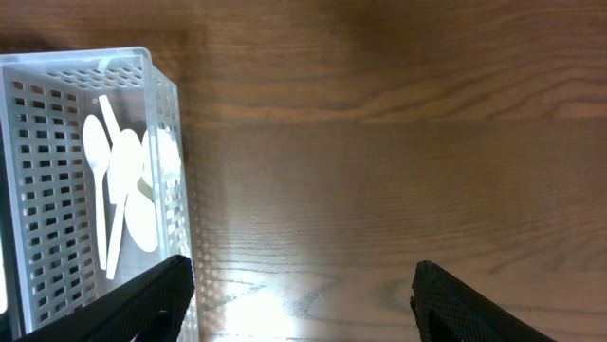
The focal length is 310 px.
Is the tool tip left of the white spoon near [127, 158]? no
Could you estimate how far the white handle near [100, 205] is from the fingertips of the gripper in cm? 32.2cm
